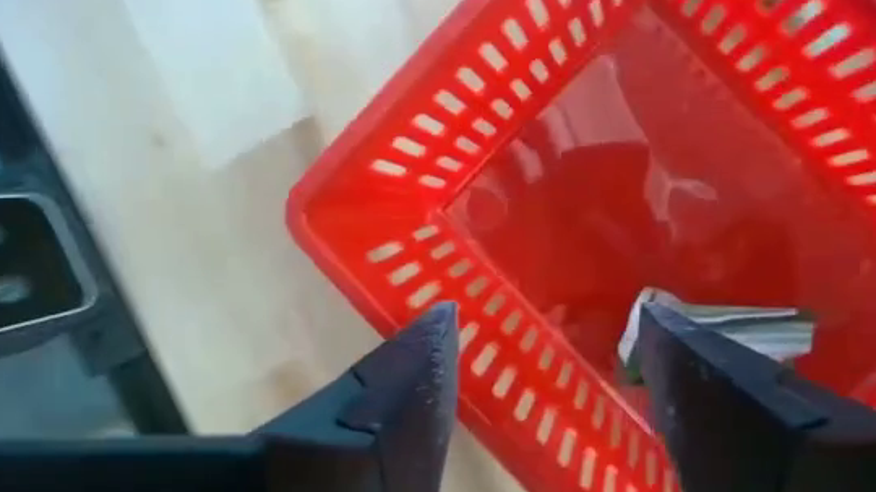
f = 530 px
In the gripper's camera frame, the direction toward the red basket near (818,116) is up.
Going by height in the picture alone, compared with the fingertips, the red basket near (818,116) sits higher.
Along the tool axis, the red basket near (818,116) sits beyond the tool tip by 3.3 centimeters.
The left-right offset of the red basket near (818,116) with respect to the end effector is 6.5 centimeters right.
